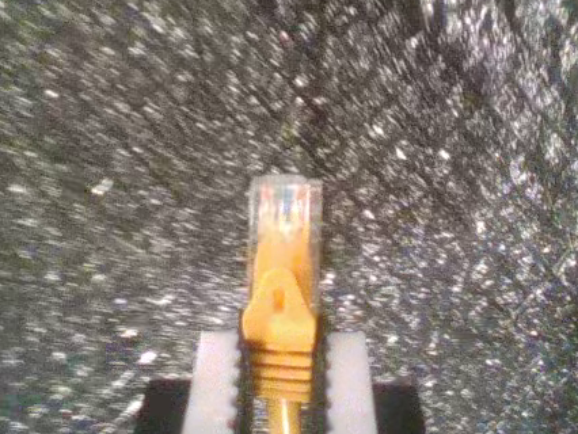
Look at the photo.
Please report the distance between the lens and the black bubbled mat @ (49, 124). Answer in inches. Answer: 8.9 in
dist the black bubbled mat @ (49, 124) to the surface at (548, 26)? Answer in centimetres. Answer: 13.6 cm
